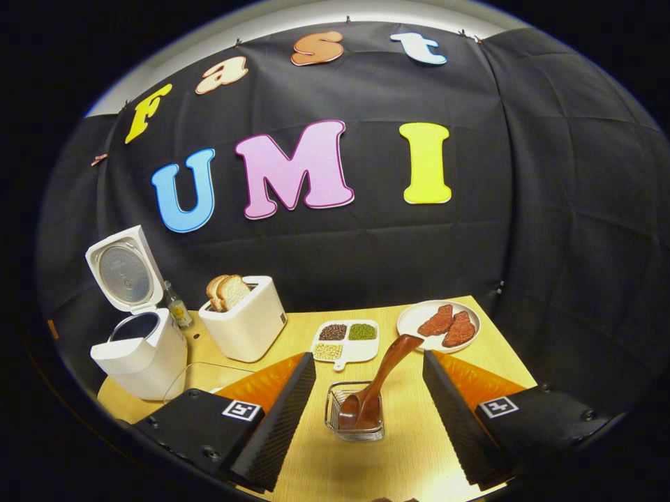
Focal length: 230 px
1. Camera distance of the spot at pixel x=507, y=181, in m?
0.618
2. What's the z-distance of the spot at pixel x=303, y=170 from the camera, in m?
0.643
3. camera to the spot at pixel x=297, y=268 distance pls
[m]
0.740
